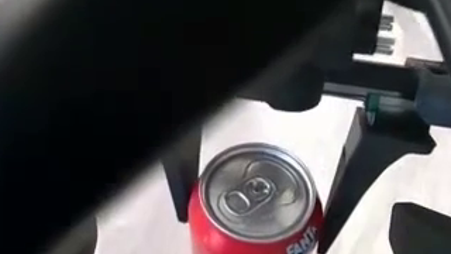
(1) Along the line the hand is pointing, how far ahead of the fingertips does the upright red soda can located at [251, 242] lie?
[A] 8.2cm [B] 13.9cm
Solution: [A] 8.2cm
(2) vertical distance from gripper axis to the upright red soda can located at [251, 242] (gripper frame)?
[A] 5.6cm down [B] 5.6cm up
Solution: [A] 5.6cm down
